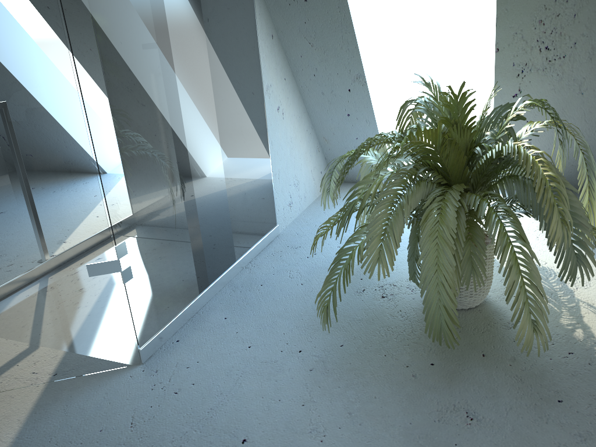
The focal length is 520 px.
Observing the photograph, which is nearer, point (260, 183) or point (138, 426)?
point (138, 426)

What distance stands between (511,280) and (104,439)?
129cm

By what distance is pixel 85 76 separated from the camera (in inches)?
60.4

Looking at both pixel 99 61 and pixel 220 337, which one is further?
pixel 220 337

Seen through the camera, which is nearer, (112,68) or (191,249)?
(112,68)

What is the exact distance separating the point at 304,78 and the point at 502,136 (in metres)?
1.41

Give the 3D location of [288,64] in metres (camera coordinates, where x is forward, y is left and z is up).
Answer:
(2.89, 0.05, 0.89)

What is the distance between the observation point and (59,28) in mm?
1453

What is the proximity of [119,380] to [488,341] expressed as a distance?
1.30m

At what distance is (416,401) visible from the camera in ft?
5.17

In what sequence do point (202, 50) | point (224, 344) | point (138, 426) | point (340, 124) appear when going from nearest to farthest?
point (138, 426), point (224, 344), point (202, 50), point (340, 124)

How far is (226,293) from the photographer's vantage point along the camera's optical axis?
231 centimetres

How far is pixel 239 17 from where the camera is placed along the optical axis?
92.7 inches

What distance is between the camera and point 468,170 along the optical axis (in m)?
1.99

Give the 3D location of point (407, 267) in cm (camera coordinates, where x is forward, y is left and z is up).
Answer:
(241, -51, -21)

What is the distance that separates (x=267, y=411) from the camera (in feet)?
5.21

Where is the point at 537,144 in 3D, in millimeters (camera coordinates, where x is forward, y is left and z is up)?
(2944, -1366, 450)

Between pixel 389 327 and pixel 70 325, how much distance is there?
114cm

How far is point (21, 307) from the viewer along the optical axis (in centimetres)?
170

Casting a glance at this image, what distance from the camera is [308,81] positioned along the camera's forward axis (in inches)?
117

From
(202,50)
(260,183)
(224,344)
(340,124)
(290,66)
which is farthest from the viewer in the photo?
(340,124)

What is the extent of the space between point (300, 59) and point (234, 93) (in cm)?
65

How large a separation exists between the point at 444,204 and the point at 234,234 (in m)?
1.10
